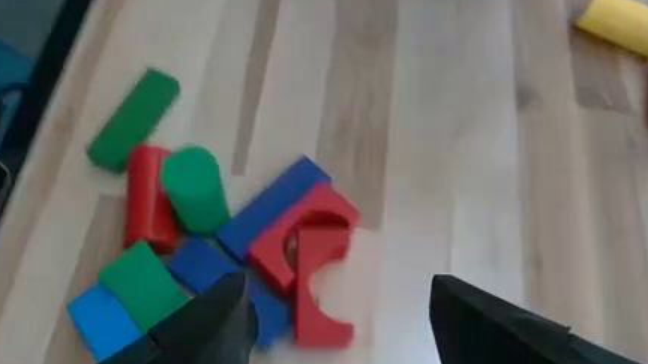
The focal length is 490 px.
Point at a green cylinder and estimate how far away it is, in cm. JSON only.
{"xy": [192, 184], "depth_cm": 24.4}
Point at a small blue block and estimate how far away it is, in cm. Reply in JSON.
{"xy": [302, 176], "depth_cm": 29.8}
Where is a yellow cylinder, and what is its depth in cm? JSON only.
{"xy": [626, 21], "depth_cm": 34.4}
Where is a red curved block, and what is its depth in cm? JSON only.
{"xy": [323, 208], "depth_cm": 27.4}
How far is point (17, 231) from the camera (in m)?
0.29
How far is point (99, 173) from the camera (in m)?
0.31
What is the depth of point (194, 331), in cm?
7.5
